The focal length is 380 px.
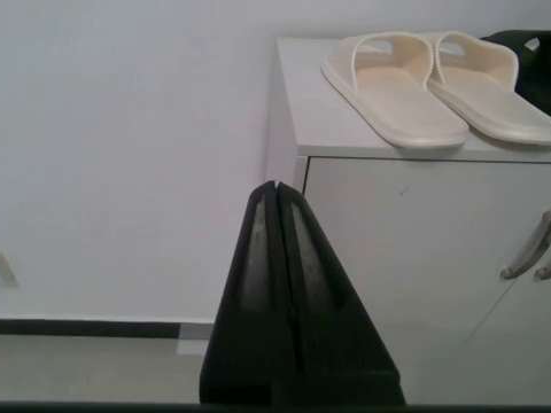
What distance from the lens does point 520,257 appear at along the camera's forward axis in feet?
1.112

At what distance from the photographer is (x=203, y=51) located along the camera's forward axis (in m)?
0.435

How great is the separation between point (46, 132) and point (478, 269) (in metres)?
0.530

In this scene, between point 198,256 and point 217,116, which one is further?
point 198,256

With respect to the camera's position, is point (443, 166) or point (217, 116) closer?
point (443, 166)

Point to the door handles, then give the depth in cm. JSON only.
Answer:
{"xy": [543, 243], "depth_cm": 31.7}

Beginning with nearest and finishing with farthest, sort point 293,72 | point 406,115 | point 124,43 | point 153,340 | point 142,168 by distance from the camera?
point 406,115 < point 293,72 < point 124,43 < point 142,168 < point 153,340

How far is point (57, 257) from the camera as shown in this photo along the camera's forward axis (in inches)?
24.44

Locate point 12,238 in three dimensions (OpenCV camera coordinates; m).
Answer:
(-0.445, 0.053, 0.585)

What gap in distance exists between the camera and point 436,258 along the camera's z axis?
0.329 metres

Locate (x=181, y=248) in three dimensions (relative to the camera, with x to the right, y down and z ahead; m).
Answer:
(-0.164, 0.073, 0.630)

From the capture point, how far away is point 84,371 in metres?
0.724

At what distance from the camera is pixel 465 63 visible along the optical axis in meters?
0.326

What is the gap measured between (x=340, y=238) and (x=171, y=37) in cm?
30.5

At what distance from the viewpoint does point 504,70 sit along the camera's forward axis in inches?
12.55

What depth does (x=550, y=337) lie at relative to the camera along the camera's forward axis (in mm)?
437

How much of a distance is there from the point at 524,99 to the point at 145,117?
0.405m

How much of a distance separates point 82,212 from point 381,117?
492mm
